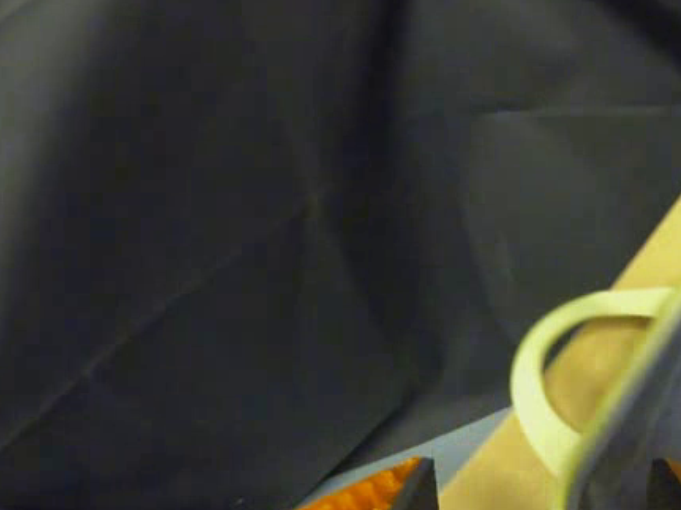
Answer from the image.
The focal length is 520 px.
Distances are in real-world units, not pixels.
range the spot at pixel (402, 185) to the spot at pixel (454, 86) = 164 mm
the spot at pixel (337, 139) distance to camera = 591 mm
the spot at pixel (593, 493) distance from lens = 209 mm
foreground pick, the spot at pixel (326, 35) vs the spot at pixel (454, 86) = The spot at pixel (326, 35)
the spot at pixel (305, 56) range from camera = 524 mm
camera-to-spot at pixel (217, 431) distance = 680 mm
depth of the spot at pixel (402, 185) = 664 mm
